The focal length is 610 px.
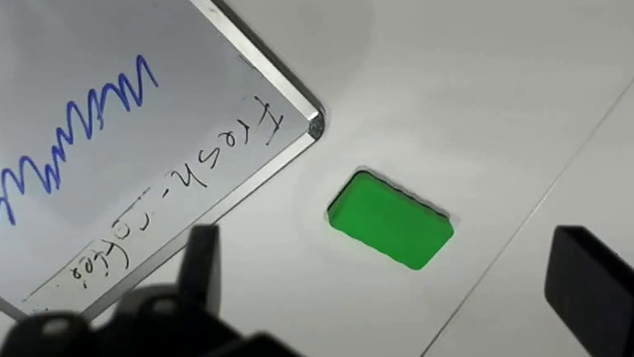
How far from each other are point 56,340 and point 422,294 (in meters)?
0.539

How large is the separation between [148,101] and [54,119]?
7.8cm

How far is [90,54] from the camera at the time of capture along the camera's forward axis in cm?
45.4

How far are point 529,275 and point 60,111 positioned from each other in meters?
0.457

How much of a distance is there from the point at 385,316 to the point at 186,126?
0.284m

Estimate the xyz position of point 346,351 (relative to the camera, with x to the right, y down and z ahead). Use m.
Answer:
(0.029, 0.181, 0.643)

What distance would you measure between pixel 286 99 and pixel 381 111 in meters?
0.081

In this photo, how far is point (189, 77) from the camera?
1.548ft

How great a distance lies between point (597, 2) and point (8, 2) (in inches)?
17.21

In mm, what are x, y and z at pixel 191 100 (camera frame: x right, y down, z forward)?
(-101, -63, 481)

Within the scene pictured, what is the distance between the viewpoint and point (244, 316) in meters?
0.609

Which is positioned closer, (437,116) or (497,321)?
(437,116)

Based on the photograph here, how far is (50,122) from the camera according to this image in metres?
0.479

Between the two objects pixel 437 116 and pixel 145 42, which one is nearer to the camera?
pixel 145 42

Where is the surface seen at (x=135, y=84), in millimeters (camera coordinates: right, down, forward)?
(-143, -74, 470)

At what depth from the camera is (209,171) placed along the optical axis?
0.515 meters

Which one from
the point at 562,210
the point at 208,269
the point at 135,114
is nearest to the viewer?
the point at 208,269

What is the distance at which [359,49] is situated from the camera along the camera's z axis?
480 mm

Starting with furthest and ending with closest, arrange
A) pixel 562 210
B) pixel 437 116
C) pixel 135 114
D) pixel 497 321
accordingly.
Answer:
pixel 497 321, pixel 562 210, pixel 437 116, pixel 135 114

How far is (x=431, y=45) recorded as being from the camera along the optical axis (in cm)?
48.4

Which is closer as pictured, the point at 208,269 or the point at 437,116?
the point at 208,269

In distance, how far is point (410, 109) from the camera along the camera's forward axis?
0.510 meters

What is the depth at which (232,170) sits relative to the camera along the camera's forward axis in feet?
1.697
